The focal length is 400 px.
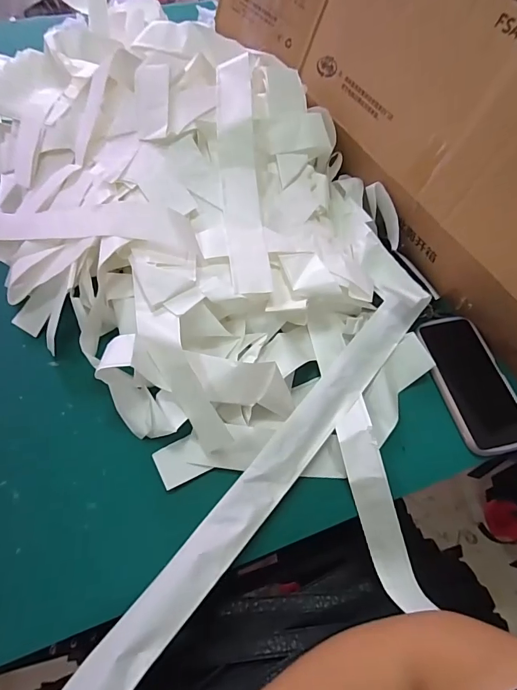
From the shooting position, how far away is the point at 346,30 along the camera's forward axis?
553 mm

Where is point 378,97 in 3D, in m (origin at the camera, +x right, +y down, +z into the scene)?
(0.157, -0.323, 0.527)

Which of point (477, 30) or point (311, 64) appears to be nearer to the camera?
point (477, 30)

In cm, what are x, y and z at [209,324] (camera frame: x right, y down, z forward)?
(-5.3, -2.3, 44.1)

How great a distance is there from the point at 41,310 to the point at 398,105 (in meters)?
0.517

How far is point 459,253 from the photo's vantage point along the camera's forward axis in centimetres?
48.0

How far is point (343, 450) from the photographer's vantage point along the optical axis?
0.411 m

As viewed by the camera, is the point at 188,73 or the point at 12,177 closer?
the point at 188,73

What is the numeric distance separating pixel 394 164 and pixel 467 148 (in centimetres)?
9.3

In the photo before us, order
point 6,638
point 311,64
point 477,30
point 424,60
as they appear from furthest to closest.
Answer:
point 311,64 → point 424,60 → point 477,30 → point 6,638

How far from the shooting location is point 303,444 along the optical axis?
411 mm

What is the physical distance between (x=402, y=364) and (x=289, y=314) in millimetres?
149

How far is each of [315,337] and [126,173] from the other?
0.309 meters

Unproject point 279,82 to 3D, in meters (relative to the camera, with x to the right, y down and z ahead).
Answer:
(0.029, -0.358, 0.549)

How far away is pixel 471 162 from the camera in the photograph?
0.453 m

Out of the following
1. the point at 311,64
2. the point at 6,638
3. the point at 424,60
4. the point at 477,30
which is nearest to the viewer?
the point at 6,638

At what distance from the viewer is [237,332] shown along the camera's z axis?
0.456m

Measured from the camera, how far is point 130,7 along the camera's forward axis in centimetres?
67.7

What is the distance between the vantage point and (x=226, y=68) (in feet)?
1.752

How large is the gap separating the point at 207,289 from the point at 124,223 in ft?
0.439

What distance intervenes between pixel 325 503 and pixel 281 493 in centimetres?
5.2

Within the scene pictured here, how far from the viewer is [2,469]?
41.8 cm

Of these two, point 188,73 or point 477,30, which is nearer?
point 477,30
